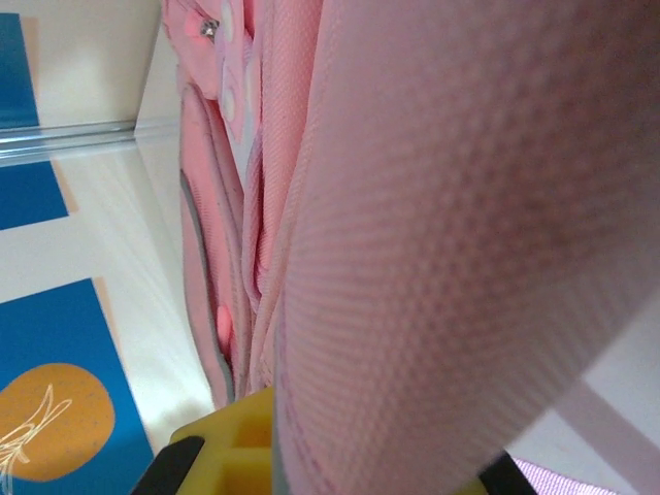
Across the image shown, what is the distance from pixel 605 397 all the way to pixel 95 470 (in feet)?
2.25

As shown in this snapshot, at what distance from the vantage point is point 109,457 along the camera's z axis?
2.005ft

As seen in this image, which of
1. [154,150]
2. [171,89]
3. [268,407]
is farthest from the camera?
[154,150]

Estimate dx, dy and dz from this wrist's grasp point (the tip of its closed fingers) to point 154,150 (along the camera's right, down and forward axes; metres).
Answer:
(-0.272, -0.185, 0.533)

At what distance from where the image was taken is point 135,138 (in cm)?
69.4

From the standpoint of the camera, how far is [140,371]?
2.159 feet

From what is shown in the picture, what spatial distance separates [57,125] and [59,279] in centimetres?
24.6

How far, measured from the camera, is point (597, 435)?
18.0cm

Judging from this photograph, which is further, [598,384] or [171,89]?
[171,89]

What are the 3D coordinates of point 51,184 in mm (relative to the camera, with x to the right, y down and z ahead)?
(-450, -103, 651)

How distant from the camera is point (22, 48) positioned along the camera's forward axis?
47.4 centimetres

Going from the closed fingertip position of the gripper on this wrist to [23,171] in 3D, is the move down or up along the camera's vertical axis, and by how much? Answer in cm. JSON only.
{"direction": "up", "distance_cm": 15.4}

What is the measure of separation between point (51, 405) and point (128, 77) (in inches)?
19.45

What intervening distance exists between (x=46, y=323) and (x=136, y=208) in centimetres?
22.8

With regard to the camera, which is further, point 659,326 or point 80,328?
point 80,328

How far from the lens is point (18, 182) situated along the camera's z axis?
0.63m

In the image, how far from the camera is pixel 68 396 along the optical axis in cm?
60.2

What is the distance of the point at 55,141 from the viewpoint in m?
0.65

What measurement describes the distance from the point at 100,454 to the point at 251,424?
27.17 inches

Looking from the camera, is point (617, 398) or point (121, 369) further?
point (121, 369)

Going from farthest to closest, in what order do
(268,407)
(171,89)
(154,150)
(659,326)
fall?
(154,150) > (171,89) > (659,326) > (268,407)

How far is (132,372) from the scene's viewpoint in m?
0.65

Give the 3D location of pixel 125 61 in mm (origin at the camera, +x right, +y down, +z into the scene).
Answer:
(-278, -255, 551)

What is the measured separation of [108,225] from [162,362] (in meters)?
0.25

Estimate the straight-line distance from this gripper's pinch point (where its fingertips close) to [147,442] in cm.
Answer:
67.9

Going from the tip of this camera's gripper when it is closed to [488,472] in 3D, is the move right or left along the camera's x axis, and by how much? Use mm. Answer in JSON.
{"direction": "right", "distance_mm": 20}

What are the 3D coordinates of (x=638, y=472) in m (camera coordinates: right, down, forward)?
(0.131, 0.095, 0.170)
